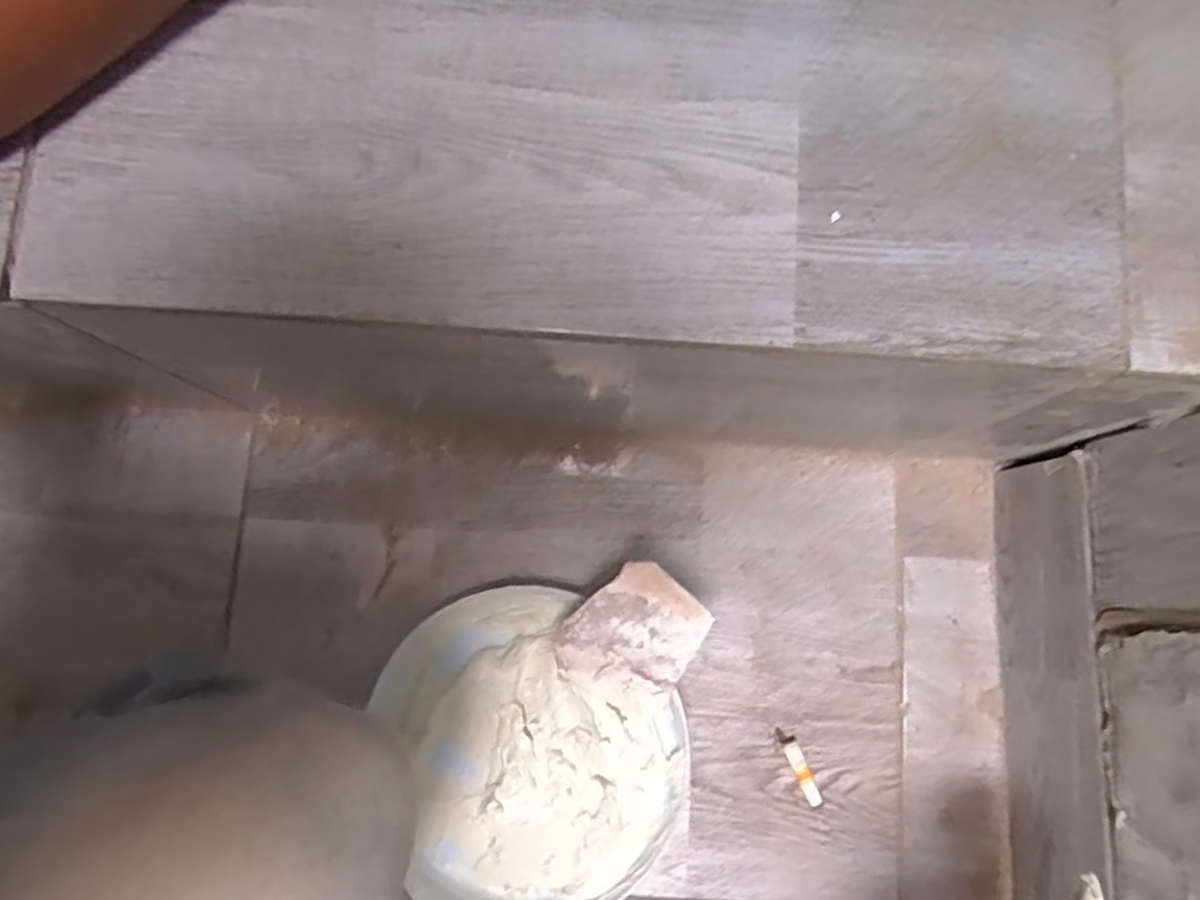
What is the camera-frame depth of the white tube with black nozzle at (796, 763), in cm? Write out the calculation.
Edges: (780, 728), (817, 808)
Physical size across the line of sight ≈ 5.2 cm
Apparent size = √((817 − 780)² + (808 − 728)²) = 88 px
Focal length ≈ 730 px
Depth = focal length × physical size / apparent size = 730 × 5.2 / 88 = 43.1 cm
